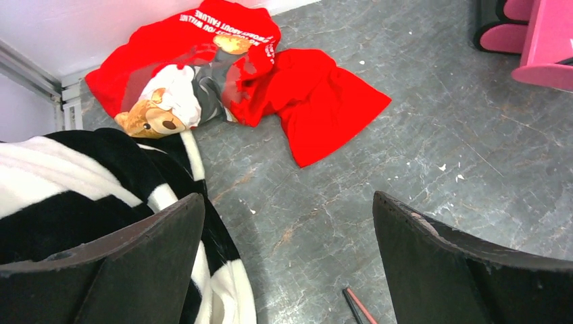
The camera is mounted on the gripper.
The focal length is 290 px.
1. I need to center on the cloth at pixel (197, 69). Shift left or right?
left
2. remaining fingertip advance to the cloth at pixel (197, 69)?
0.247m
